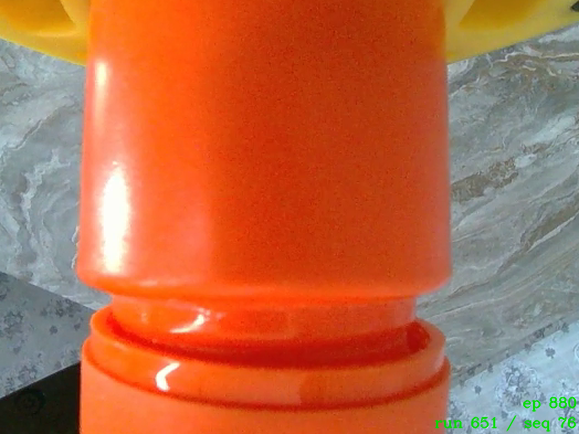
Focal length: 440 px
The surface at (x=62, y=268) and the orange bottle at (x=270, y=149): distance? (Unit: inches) 23.5 inches
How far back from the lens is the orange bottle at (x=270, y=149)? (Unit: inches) 1.9 inches
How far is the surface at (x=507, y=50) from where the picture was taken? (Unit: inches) 12.5 inches
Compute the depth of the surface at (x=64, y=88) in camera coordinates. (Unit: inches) 15.1 inches
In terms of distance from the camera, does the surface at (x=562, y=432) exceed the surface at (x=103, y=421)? Yes
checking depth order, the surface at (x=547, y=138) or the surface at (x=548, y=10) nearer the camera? The surface at (x=548, y=10)
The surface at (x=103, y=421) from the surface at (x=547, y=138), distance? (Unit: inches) 15.6 inches
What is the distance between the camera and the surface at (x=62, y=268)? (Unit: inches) 22.0 inches
